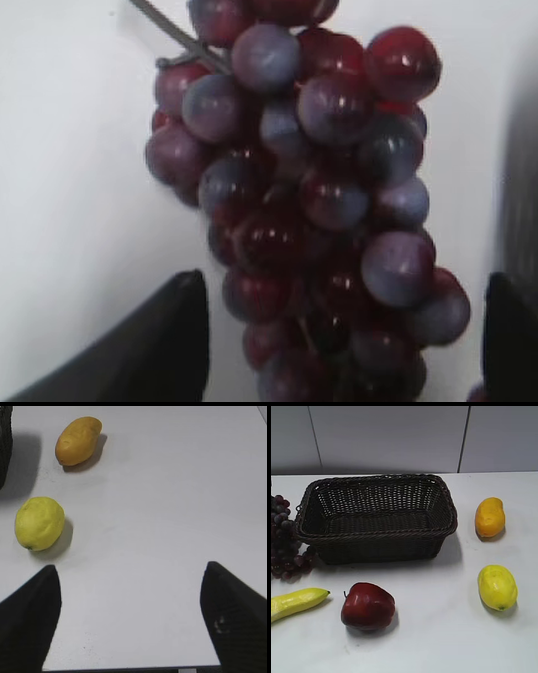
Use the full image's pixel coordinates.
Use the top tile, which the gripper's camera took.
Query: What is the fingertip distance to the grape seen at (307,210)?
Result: roughly 3.8 centimeters
